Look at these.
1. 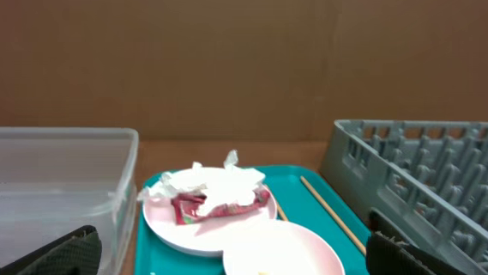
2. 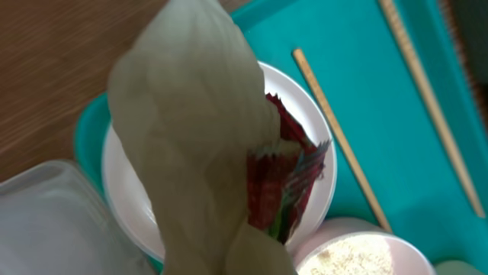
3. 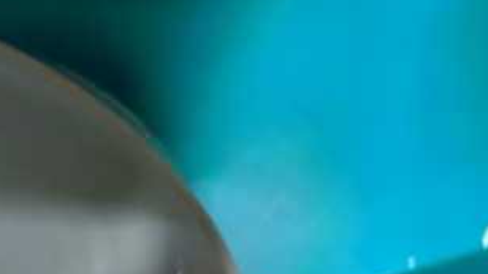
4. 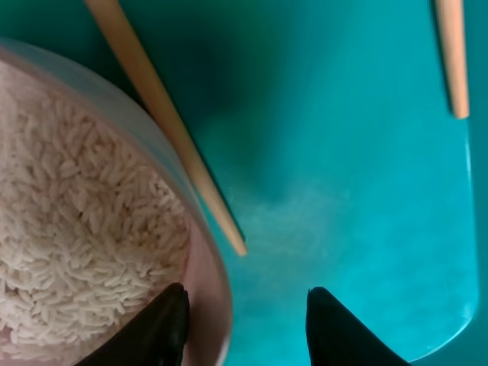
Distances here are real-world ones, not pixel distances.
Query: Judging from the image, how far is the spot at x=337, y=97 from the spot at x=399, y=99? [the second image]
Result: 5.3 centimetres
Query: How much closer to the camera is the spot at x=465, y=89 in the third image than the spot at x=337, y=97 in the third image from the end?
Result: 7.1 centimetres
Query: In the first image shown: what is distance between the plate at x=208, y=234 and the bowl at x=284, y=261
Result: 10.2 centimetres
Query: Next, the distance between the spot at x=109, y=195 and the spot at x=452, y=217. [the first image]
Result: 43.9 centimetres
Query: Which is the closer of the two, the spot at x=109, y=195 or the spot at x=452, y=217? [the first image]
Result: the spot at x=452, y=217
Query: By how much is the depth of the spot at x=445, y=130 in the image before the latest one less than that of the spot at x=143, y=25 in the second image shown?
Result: 5.8 centimetres
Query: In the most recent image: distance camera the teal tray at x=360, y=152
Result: 11.0 centimetres
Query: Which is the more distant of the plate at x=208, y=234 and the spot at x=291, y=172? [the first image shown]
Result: the spot at x=291, y=172
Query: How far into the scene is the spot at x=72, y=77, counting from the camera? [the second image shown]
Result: 19.7 centimetres
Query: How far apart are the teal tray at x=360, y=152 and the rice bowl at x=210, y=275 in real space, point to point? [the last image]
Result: 6.3 centimetres
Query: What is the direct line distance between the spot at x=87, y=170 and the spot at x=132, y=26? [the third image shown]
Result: 3.3 centimetres
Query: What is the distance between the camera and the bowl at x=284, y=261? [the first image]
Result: 32.4 centimetres
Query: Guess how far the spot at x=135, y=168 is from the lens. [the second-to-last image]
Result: 11.5 centimetres
